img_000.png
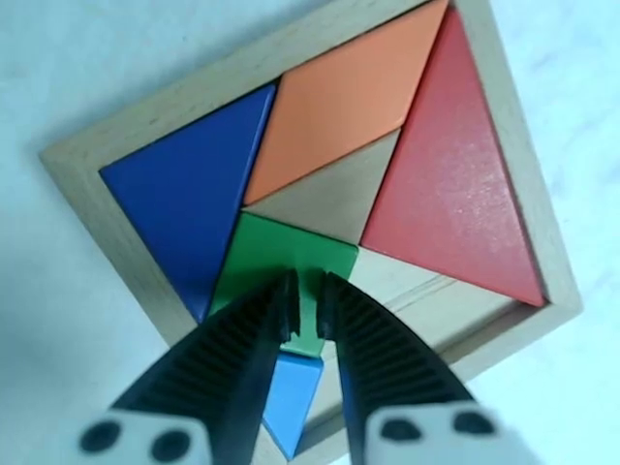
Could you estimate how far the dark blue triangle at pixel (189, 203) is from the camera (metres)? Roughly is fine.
0.11 m
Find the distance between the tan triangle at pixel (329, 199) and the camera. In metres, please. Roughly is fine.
0.12 m
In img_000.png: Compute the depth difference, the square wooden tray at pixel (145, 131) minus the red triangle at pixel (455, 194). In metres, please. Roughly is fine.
-0.02 m
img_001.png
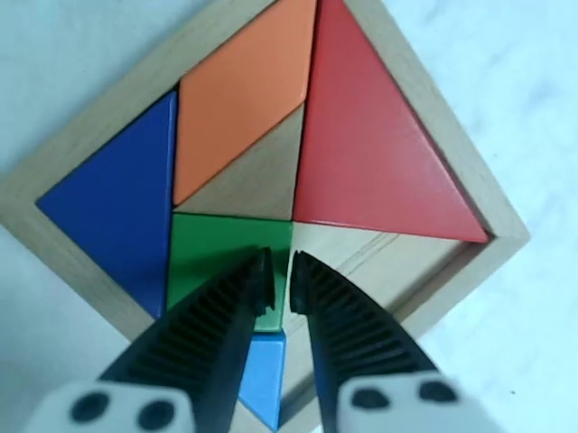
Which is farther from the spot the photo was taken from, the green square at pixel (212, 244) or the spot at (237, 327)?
The green square at pixel (212, 244)
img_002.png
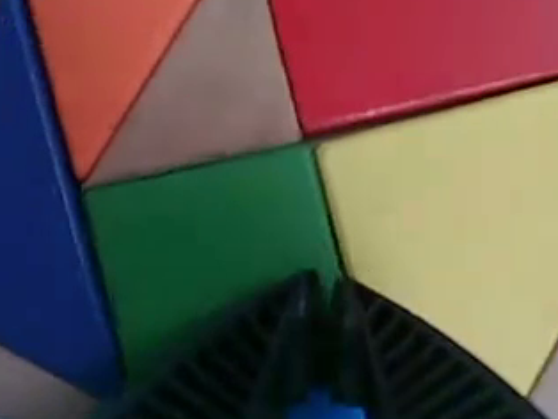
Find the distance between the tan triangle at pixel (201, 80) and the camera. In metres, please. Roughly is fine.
0.13 m
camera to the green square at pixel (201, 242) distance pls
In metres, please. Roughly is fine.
0.13 m
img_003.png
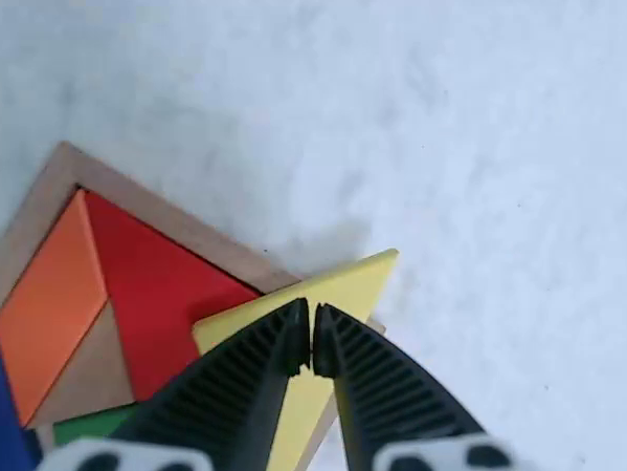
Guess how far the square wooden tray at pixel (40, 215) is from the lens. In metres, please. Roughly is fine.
0.15 m
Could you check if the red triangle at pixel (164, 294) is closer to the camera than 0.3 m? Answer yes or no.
Yes
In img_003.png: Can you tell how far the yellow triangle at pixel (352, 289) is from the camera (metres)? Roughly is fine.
0.16 m
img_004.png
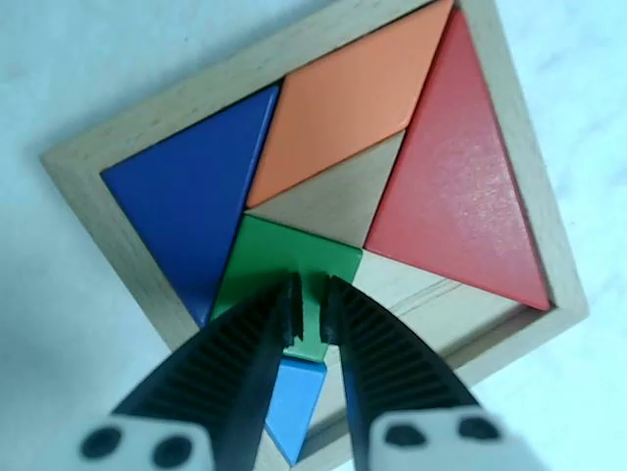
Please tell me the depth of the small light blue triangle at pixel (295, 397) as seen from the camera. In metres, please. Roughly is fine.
0.13 m
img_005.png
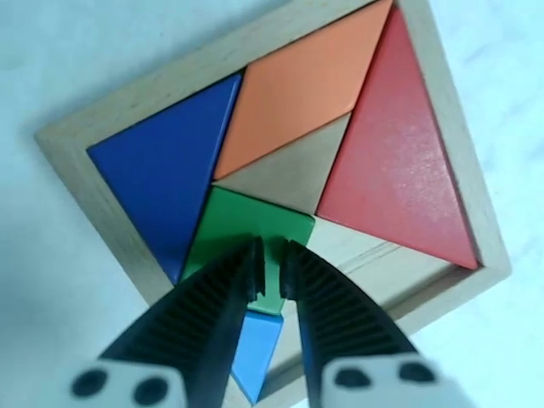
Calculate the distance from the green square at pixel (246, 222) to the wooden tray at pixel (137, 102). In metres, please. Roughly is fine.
0.05 m
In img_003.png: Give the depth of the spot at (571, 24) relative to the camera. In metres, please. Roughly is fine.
0.17 m
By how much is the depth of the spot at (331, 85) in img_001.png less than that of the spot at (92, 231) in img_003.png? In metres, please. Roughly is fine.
0.03 m
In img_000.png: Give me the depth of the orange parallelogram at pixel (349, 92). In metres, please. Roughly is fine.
0.12 m
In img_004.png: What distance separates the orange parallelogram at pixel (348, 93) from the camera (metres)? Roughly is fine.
0.12 m
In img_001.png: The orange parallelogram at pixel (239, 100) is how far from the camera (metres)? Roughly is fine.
0.12 m
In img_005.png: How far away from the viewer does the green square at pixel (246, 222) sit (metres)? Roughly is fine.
0.12 m
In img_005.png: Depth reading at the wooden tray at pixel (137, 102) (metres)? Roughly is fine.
0.11 m
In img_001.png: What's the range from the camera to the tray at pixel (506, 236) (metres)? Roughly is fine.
0.14 m
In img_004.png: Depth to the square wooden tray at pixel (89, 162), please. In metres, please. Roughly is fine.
0.11 m
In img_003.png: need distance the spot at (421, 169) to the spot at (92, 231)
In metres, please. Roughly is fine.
0.11 m
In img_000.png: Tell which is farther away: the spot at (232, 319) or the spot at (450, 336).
The spot at (450, 336)
